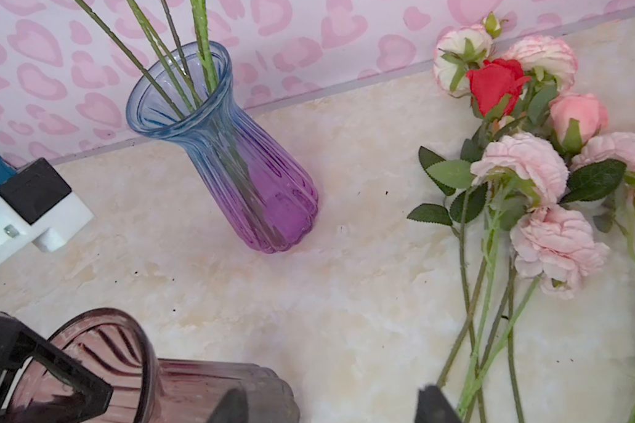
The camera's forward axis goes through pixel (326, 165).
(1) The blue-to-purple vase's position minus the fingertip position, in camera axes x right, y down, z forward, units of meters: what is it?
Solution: -0.063, -0.036, 0.325
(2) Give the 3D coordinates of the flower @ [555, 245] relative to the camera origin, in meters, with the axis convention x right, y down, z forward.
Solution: 0.188, 0.055, 0.342
